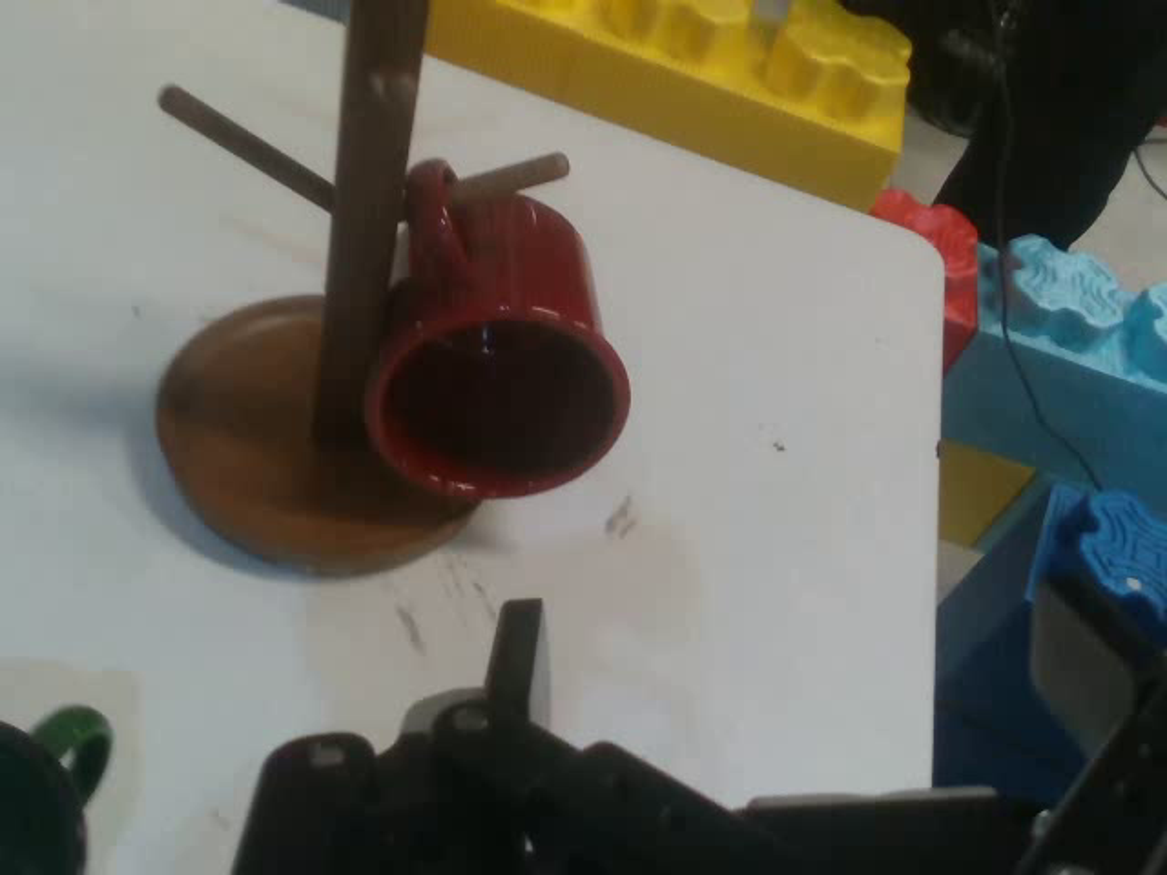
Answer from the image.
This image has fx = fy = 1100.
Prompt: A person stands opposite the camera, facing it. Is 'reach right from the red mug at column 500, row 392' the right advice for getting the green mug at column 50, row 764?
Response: yes

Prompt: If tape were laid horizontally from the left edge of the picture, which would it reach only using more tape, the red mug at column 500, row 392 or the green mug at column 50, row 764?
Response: the red mug

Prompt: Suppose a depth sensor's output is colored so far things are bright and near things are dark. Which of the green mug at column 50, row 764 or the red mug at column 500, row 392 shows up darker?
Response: the green mug

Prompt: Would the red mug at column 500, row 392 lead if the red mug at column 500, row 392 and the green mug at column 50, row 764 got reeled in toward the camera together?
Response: no

